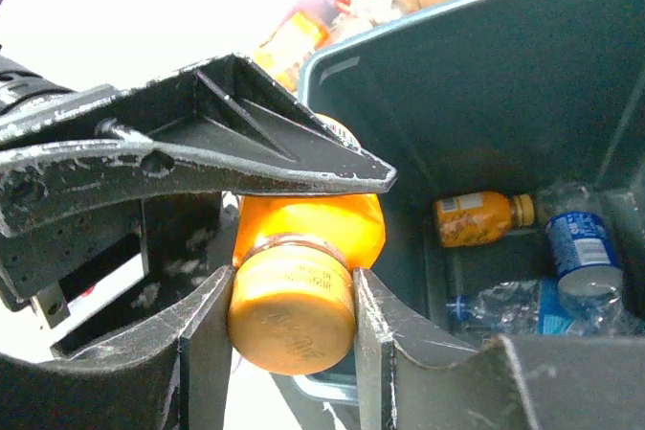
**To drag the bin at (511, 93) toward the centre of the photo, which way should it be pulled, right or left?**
Left

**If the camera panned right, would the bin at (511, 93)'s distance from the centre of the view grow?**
No

